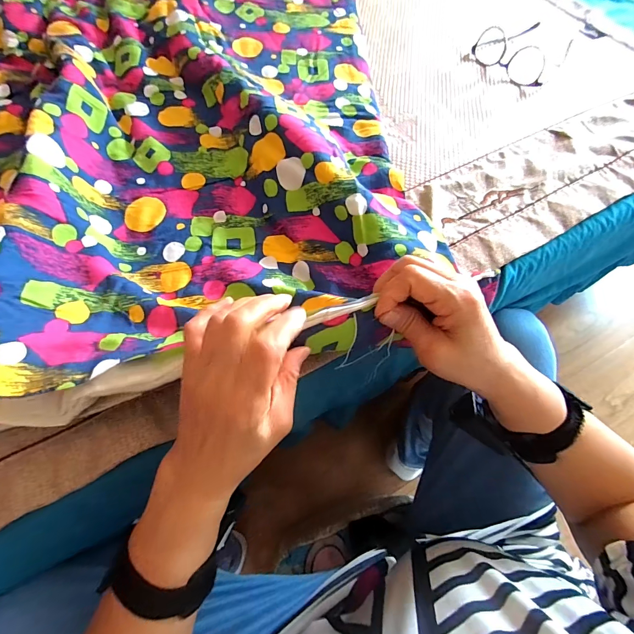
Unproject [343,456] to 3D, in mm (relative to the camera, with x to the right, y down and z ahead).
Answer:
(63, 339, 833)

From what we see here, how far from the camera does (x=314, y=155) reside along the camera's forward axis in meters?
0.359

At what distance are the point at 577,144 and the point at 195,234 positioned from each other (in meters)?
0.527

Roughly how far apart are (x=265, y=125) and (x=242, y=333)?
303mm

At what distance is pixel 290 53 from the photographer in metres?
0.517

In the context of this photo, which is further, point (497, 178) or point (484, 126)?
point (484, 126)

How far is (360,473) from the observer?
818mm

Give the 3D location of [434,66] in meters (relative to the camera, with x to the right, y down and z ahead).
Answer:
(0.196, -0.419, 0.573)

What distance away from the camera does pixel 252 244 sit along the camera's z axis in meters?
0.359

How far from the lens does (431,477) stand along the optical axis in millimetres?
455

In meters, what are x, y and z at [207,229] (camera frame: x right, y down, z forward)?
(-0.118, -0.094, 0.370)

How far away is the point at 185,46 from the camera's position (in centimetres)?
48.1

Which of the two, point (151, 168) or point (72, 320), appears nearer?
point (72, 320)

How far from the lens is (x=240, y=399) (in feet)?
0.626

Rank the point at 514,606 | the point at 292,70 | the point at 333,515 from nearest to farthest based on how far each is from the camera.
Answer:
the point at 514,606 → the point at 292,70 → the point at 333,515

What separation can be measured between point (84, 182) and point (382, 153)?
13.80 inches

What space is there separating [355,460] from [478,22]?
0.926m

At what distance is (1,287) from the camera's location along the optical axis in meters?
0.273

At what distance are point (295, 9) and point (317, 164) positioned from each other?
0.421 metres

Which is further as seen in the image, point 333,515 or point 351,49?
point 333,515

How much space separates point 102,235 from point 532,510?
56.0 centimetres

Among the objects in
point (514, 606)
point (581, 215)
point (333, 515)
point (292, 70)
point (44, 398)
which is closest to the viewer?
point (514, 606)

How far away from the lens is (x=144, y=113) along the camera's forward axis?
1.512 ft
